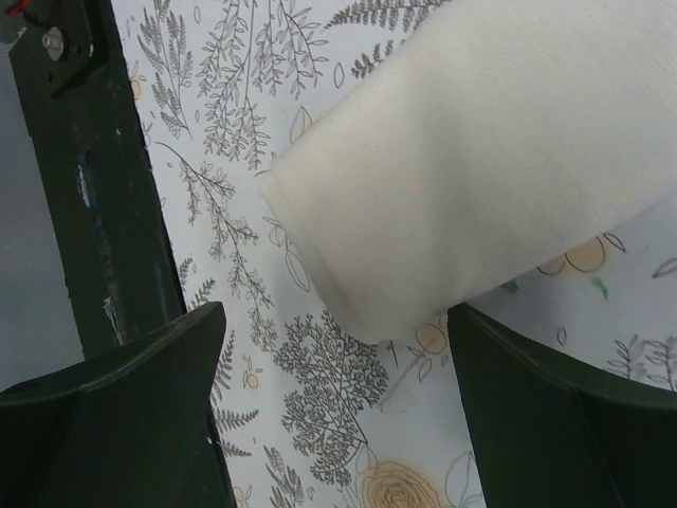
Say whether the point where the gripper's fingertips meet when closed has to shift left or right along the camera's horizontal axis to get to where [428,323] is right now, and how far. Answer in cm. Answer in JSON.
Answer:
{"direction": "right", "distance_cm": 3.6}

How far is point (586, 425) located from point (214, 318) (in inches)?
4.23

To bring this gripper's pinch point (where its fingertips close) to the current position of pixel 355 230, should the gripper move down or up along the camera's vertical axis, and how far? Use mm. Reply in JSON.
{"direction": "up", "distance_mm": 29}

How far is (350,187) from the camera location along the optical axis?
0.469 feet

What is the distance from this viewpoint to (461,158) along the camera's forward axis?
123mm

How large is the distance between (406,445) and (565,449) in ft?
0.357

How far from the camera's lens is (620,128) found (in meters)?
0.103

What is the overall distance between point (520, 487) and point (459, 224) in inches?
2.83

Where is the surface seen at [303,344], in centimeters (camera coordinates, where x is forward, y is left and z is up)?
(19.3, 1.7, -4.0)

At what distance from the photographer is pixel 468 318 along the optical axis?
12.8cm

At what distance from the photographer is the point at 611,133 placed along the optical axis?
0.104 meters

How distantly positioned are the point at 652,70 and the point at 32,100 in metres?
0.363

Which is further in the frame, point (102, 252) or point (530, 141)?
point (102, 252)

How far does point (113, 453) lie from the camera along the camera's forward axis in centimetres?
7.7

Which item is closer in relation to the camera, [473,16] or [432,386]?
[473,16]

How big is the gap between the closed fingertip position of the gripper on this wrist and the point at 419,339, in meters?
0.037

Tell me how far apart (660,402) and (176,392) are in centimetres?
10.1

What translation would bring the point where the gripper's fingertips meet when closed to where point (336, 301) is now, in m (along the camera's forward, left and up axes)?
(0.009, -0.001, 0.003)

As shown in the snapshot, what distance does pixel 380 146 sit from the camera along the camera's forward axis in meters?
0.135

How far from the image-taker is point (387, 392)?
0.173 meters

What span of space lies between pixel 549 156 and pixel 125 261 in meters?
0.245

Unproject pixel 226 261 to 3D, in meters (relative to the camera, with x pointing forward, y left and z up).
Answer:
(0.212, 0.057, -0.002)

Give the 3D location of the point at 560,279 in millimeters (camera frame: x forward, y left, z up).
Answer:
(133, -71, -7)

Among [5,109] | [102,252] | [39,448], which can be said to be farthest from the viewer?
[5,109]

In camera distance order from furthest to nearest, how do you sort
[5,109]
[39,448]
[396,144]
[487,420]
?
1. [5,109]
2. [396,144]
3. [487,420]
4. [39,448]

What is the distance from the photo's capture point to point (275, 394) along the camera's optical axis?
206 mm
